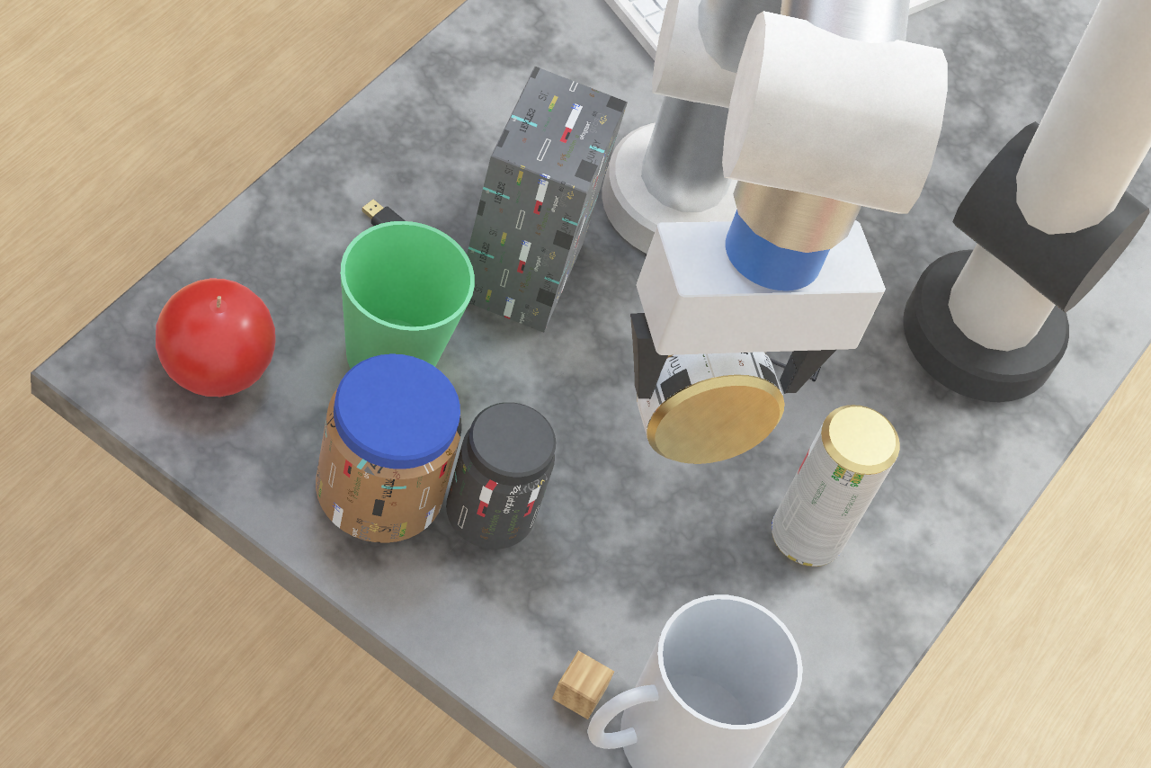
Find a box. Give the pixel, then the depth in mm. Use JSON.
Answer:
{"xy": [540, 196], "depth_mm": 1462}

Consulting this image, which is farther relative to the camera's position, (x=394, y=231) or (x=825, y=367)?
(x=825, y=367)

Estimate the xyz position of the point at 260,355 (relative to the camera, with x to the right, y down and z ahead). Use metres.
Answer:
(-0.212, -0.019, 1.461)

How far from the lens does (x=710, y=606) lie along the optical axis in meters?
1.361

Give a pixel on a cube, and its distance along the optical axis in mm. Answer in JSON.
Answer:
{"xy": [583, 684], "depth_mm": 1399}

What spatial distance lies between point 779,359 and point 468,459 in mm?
302

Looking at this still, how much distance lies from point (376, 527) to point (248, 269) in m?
0.241

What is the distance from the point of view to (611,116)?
1485 mm

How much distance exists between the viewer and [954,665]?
2337mm

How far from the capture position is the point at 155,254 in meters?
2.435

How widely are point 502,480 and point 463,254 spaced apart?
0.176m

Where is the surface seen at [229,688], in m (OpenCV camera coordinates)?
(-0.344, 0.303, 2.165)

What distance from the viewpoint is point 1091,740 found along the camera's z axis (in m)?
2.317

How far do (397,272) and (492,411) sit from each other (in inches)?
6.30

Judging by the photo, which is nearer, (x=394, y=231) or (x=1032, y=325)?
(x=394, y=231)

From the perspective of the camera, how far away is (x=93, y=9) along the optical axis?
8.574 ft

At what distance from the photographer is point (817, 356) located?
4.206 feet

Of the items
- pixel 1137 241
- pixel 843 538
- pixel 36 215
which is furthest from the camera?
pixel 36 215

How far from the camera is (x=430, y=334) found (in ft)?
4.762
